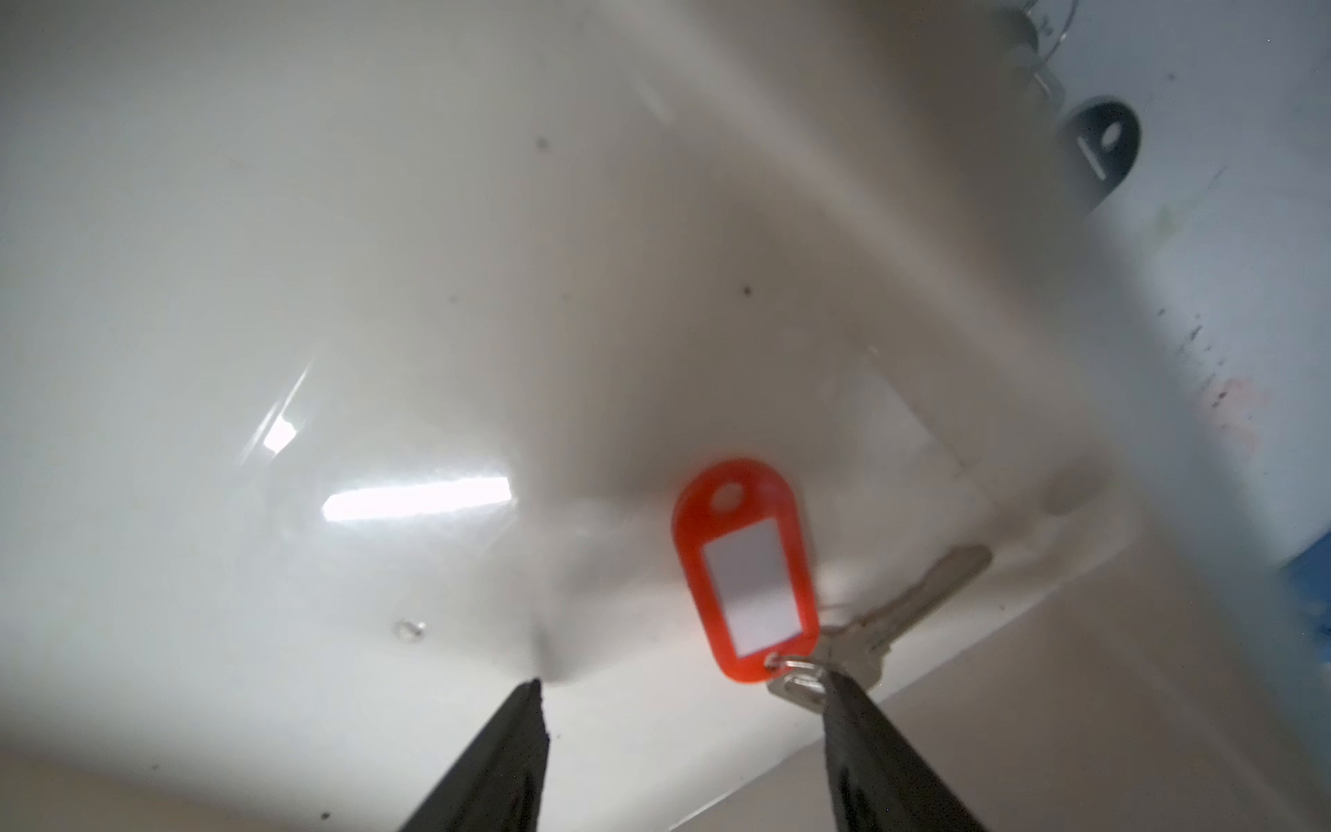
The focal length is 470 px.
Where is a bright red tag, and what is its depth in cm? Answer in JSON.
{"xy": [737, 512], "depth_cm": 9.9}
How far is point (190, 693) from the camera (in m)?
0.094
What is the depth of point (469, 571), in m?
0.093
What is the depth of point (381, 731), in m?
0.106
